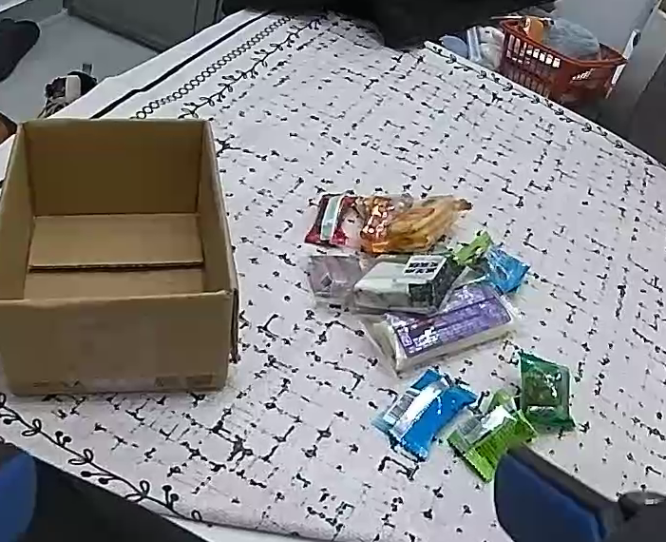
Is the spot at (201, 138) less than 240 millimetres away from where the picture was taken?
Nope.

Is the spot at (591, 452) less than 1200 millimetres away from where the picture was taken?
Yep.

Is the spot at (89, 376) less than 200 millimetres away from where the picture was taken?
Nope.

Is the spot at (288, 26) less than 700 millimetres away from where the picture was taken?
Nope.

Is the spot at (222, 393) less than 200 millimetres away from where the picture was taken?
Nope.

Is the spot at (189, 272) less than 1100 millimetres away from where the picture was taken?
Yep.

